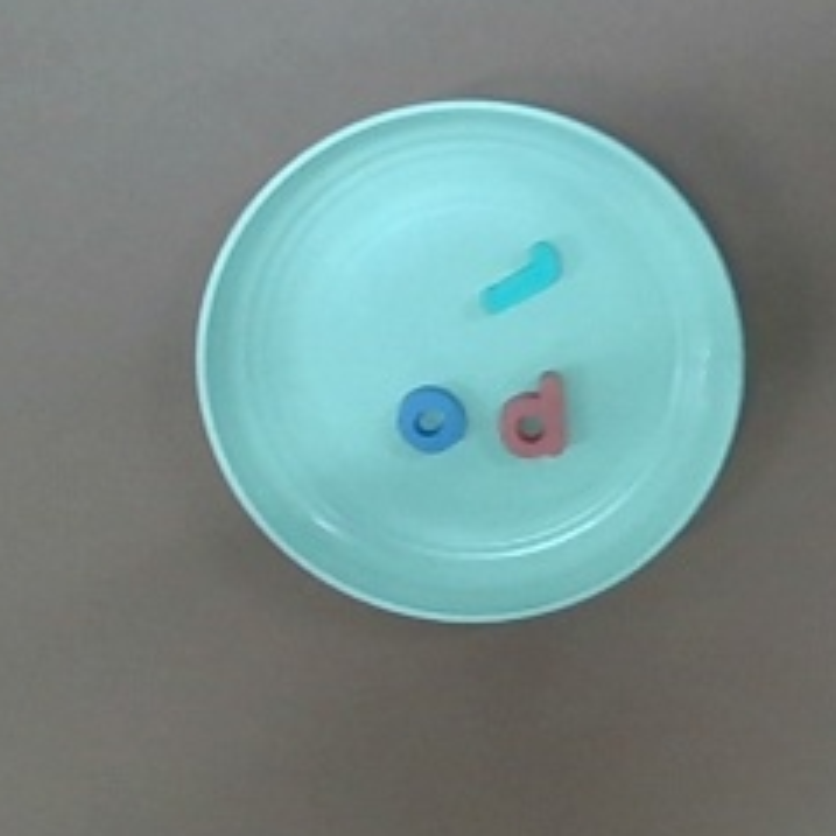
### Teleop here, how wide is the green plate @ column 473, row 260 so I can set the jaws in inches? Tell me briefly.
My estimate is 7.8 in.

